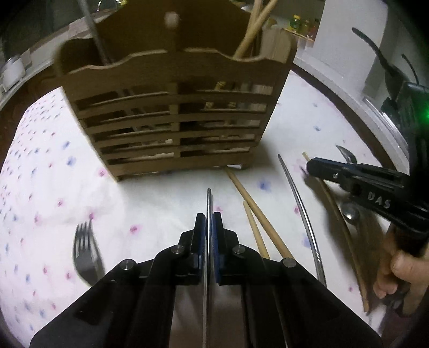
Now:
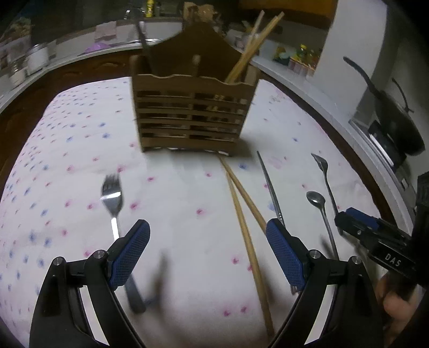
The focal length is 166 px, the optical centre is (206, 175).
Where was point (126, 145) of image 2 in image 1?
[95, 175]
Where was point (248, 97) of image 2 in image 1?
[277, 83]
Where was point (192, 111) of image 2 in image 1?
[179, 116]
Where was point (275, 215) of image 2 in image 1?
[311, 254]
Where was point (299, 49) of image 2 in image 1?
[293, 20]
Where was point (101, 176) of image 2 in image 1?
[71, 227]
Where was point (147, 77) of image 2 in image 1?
[85, 73]
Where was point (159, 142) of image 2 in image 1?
[137, 168]
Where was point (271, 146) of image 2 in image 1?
[293, 144]
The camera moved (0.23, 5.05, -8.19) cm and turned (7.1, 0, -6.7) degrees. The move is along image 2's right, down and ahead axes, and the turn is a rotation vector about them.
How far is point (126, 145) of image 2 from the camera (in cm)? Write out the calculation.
Same point in image 1: (95, 175)
Lens distortion: too large to triangulate
Estimated depth ≈ 23.4 cm
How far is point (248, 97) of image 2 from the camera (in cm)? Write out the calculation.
Same point in image 1: (277, 83)
Lens distortion: too large to triangulate
Estimated depth ≈ 18.0 cm
